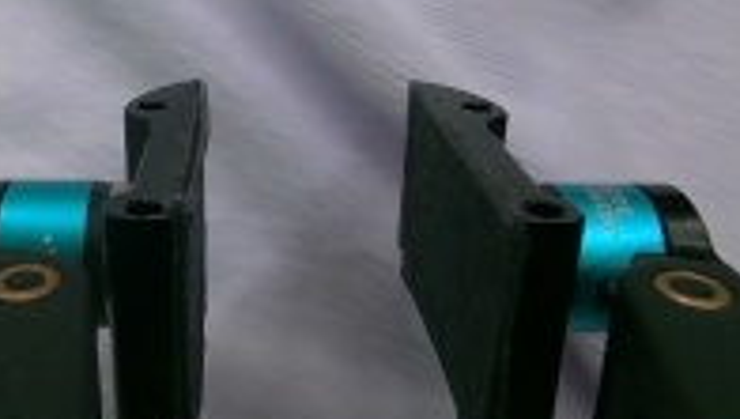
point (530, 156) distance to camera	0.122 m.
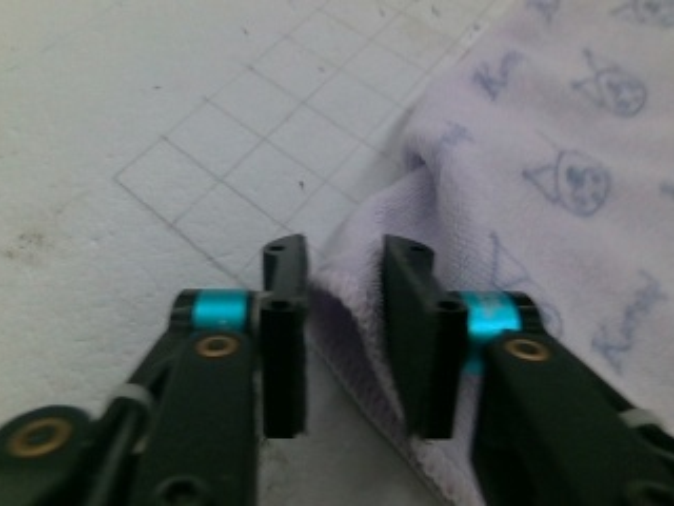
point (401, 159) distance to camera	0.137 m.
